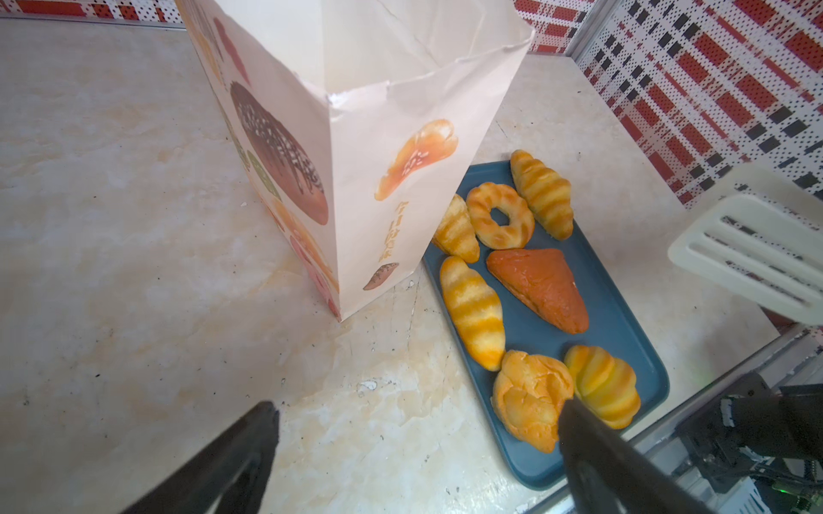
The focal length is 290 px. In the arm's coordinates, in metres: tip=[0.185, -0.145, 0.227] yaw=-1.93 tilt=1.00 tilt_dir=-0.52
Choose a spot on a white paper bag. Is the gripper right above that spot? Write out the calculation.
White paper bag: pixel (361, 90)
Going straight down, the gripper lands at: (360, 426)
Offset right in the image ≈ -0.028 m
Offset up in the image ≈ 0.087 m
Image right, in the arm's axes = (cos(yaw), sin(yaw)) = (cos(-1.93), sin(-1.93)) = (-0.352, -0.936)
Image up, in the arm's axes = (-sin(yaw), cos(yaw)) = (0.936, -0.352)
Move = offset right × image right + offset up × image up = -0.028 × (-0.352, -0.936) + 0.087 × (0.936, -0.352) = (0.091, -0.004) m
Goal = tip + move = (0.185, -0.145) + (0.091, -0.004) = (0.276, -0.149) m
Distance to move = √(0.091² + (-0.004)²) = 0.091 m
Lined up (within 0.02 m)? 0.091 ≥ 0.02, so no
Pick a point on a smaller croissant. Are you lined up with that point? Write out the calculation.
Smaller croissant: pixel (544, 188)
Going straight down, the gripper lands at: (360, 426)
Offset right in the image ≈ 0.240 m
Offset up in the image ≈ 0.286 m
Image right, in the arm's axes = (cos(yaw), sin(yaw)) = (cos(-1.93), sin(-1.93)) = (-0.352, -0.936)
Image up, in the arm's axes = (-sin(yaw), cos(yaw)) = (0.936, -0.352)
Move = offset right × image right + offset up × image up = 0.240 × (-0.352, -0.936) + 0.286 × (0.936, -0.352) = (0.183, -0.325) m
Goal = tip + move = (0.185, -0.145) + (0.183, -0.325) = (0.368, -0.470) m
Distance to move = √(0.183² + (-0.325)²) = 0.373 m
Lined up (within 0.02 m)? 0.373 ≥ 0.02, so no
